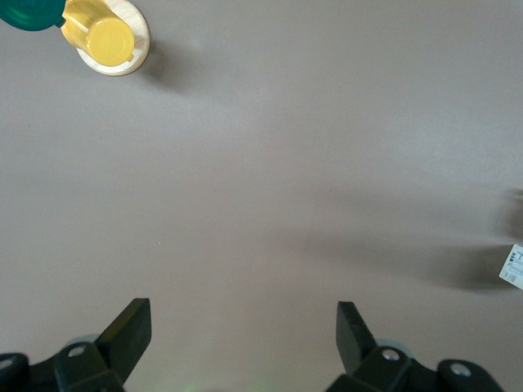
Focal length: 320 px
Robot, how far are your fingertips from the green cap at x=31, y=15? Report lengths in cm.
36.9 cm.

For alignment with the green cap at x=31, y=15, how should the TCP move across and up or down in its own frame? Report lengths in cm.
Left: 22.6 cm and up: 23.4 cm.

